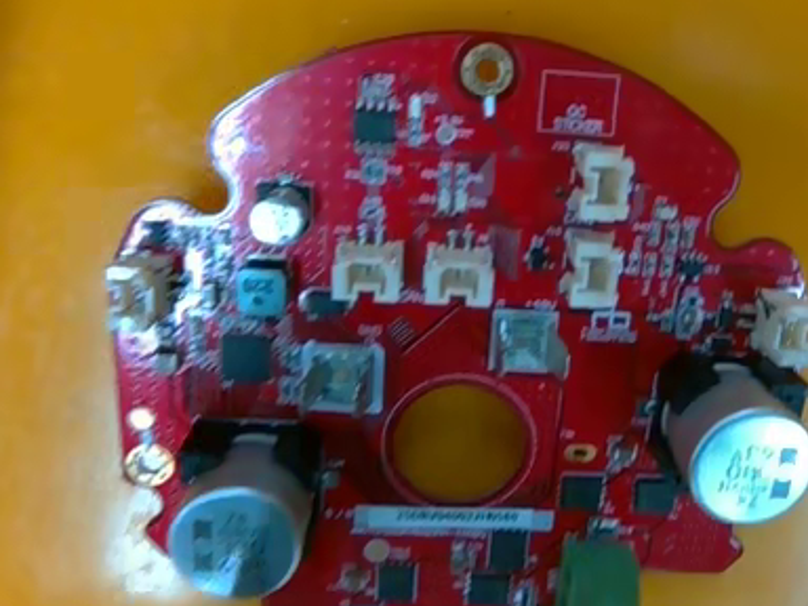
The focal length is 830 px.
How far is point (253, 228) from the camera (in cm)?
9.9
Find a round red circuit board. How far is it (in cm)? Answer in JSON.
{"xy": [451, 365], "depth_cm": 11.0}
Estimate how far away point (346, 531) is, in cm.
11.7
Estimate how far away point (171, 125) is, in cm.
11.1
